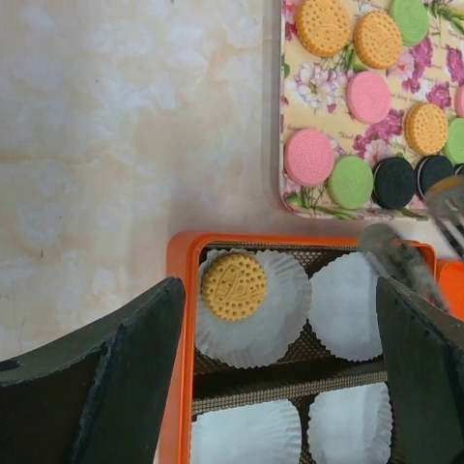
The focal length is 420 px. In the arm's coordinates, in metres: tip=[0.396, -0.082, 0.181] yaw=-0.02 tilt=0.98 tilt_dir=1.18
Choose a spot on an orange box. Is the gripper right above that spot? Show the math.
Orange box: at (188, 244)
Where the gripper would land: (186, 266)
Gap right in the picture ~ 0.003 m
Gap up in the picture ~ 0.014 m
Picture right, in the arm's axes = (cos(yaw), sin(yaw)) = (cos(-0.02), sin(-0.02)) = (1.000, -0.020)
Picture up, in the arm's axes = (-sin(yaw), cos(yaw)) = (0.020, 1.000)
Move = gap right * picture right + gap up * picture up = 0.003 * (1.000, -0.020) + 0.014 * (0.020, 1.000) = (0.003, 0.014) m
Target = tip + move = (0.396, -0.082) + (0.003, 0.014) = (0.399, -0.068) m
Length of the move = sqrt(0.003**2 + 0.014**2) = 0.014 m
Lined up (within 0.02 m)? 0.014 < 0.02, so yes
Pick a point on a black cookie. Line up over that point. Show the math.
Black cookie: at (395, 178)
Where the gripper would land: (186, 266)
Gap right in the picture ~ 0.194 m
Gap up in the picture ~ 0.071 m
Picture right, in the arm's axes = (cos(yaw), sin(yaw)) = (cos(-0.02), sin(-0.02)) = (1.000, -0.020)
Picture up, in the arm's axes = (-sin(yaw), cos(yaw)) = (0.020, 1.000)
Move = gap right * picture right + gap up * picture up = 0.194 * (1.000, -0.020) + 0.071 * (0.020, 1.000) = (0.195, 0.067) m
Target = tip + move = (0.396, -0.082) + (0.195, 0.067) = (0.591, -0.015) m
Length of the move = sqrt(0.195**2 + 0.067**2) = 0.206 m
Lined up already (within 0.02 m)? 0.206 >= 0.02, so no
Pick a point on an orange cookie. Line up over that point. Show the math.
Orange cookie: at (378, 38)
Where the gripper would land: (186, 266)
Gap right in the picture ~ 0.169 m
Gap up in the picture ~ 0.188 m
Picture right, in the arm's axes = (cos(yaw), sin(yaw)) = (cos(-0.02), sin(-0.02)) = (1.000, -0.020)
Picture up, in the arm's axes = (-sin(yaw), cos(yaw)) = (0.020, 1.000)
Move = gap right * picture right + gap up * picture up = 0.169 * (1.000, -0.020) + 0.188 * (0.020, 1.000) = (0.173, 0.185) m
Target = tip + move = (0.396, -0.082) + (0.173, 0.185) = (0.569, 0.103) m
Length of the move = sqrt(0.173**2 + 0.185**2) = 0.253 m
Lined up already (within 0.02 m)? 0.253 >= 0.02, so no
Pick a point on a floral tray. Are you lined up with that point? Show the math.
Floral tray: at (435, 67)
Where the gripper would land: (186, 266)
Gap right in the picture ~ 0.252 m
Gap up in the picture ~ 0.184 m
Picture right, in the arm's axes = (cos(yaw), sin(yaw)) = (cos(-0.02), sin(-0.02)) = (1.000, -0.020)
Picture up, in the arm's axes = (-sin(yaw), cos(yaw)) = (0.020, 1.000)
Move = gap right * picture right + gap up * picture up = 0.252 * (1.000, -0.020) + 0.184 * (0.020, 1.000) = (0.256, 0.179) m
Target = tip + move = (0.396, -0.082) + (0.256, 0.179) = (0.652, 0.097) m
Length of the move = sqrt(0.256**2 + 0.179**2) = 0.312 m
Lined up (within 0.02 m)? 0.312 >= 0.02, so no
